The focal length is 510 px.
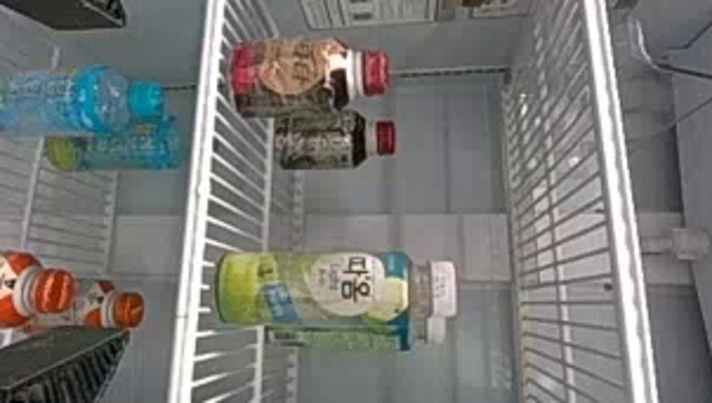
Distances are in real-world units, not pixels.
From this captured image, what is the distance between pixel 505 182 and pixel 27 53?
60.4 cm

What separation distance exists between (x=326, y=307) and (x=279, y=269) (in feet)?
0.147

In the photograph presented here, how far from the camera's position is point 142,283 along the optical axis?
2.278 ft

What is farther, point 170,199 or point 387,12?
point 170,199

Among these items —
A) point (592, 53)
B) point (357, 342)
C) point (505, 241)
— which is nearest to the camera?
point (592, 53)

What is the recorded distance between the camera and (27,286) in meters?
0.413

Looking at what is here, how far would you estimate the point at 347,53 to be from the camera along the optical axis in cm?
40.7

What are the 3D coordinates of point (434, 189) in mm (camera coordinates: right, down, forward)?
(103, -17, 696)

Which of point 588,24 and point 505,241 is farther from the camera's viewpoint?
point 505,241

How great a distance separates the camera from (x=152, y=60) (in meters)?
0.645

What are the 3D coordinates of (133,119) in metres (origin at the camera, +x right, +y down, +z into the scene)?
(-0.206, -0.076, 0.452)

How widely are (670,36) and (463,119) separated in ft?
0.821

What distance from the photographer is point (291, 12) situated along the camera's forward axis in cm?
54.6

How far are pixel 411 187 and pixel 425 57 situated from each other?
0.563ft

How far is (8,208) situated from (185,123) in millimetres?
266

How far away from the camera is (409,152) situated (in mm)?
710

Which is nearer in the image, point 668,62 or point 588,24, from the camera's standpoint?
point 588,24

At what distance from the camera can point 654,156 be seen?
66.9cm

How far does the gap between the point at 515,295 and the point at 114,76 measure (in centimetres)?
50.8

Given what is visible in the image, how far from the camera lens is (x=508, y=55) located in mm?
647

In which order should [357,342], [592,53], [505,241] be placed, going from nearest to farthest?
1. [592,53]
2. [357,342]
3. [505,241]

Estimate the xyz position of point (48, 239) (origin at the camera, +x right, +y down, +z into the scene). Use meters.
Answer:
(-0.376, 0.047, 0.595)

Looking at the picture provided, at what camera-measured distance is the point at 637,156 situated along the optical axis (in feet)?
2.204
